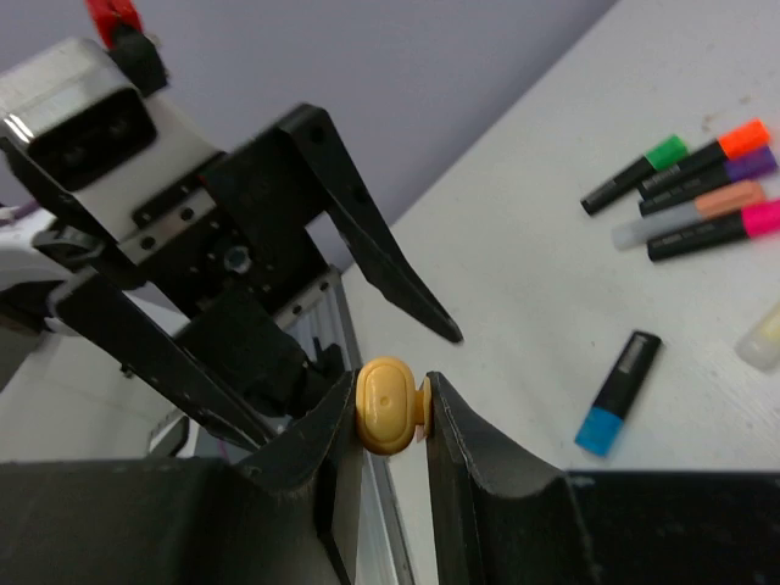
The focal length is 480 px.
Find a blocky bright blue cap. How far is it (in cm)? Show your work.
Position in the image: (600, 429)
Endpoints: (589, 450), (608, 412)
Apparent size = sqrt((608 - 589)^2 + (450 - 412)^2) = 42 px
True size ≈ 3.2 cm
Depth = focal length * true size / apparent size = 480 * 3.2 / 42 = 36.6 cm
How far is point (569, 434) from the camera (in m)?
0.392
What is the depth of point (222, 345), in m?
0.228
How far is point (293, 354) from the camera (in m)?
0.257
